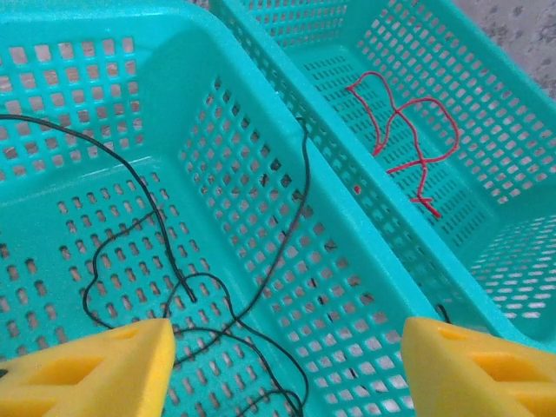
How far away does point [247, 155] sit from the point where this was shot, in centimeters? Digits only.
20.4
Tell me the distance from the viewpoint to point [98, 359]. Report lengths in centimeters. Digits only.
7.0
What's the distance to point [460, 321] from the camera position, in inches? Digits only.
7.1
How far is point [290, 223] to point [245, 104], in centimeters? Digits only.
7.0
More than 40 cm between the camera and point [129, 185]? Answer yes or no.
No
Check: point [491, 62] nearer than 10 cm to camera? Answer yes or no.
No
